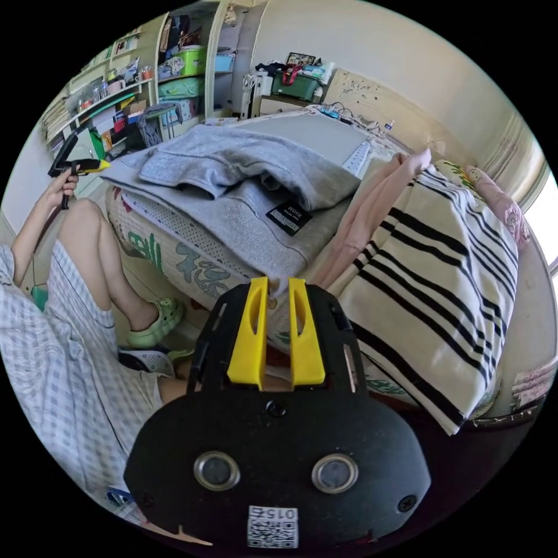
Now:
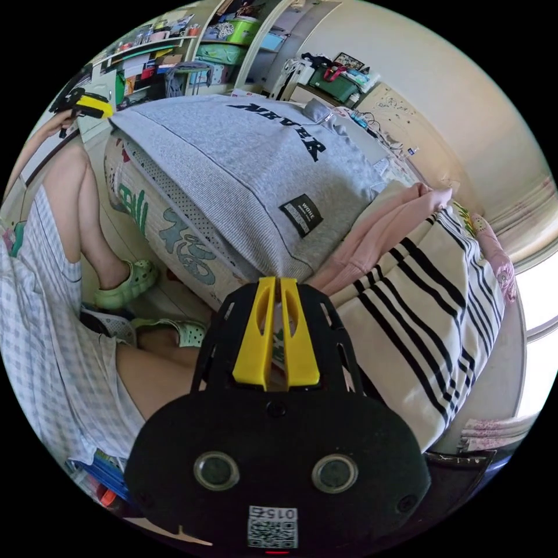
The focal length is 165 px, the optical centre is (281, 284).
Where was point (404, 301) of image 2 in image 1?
[405, 266]
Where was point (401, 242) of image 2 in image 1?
[389, 213]
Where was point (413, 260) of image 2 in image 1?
[404, 225]
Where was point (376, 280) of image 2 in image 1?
[373, 254]
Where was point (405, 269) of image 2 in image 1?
[398, 237]
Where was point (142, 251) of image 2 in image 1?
[164, 291]
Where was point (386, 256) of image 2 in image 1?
[378, 230]
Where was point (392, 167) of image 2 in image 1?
[375, 147]
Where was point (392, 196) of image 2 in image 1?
[375, 174]
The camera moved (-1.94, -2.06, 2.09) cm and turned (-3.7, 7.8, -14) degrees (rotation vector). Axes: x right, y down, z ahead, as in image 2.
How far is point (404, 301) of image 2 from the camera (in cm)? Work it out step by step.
Same point in image 1: (405, 266)
Lens distortion: too large to triangulate
Depth by eye ≈ 17.1 cm
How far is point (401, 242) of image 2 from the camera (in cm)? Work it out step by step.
Same point in image 1: (389, 213)
Lens distortion: too large to triangulate
Depth by eye ≈ 20.3 cm
